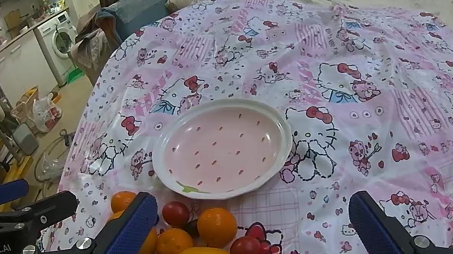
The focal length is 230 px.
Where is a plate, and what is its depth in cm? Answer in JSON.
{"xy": [224, 148], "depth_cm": 34.6}
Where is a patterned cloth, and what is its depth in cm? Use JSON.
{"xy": [393, 109], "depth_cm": 32.7}
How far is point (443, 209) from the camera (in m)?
0.20
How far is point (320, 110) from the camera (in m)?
0.36
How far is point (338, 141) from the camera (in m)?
0.31
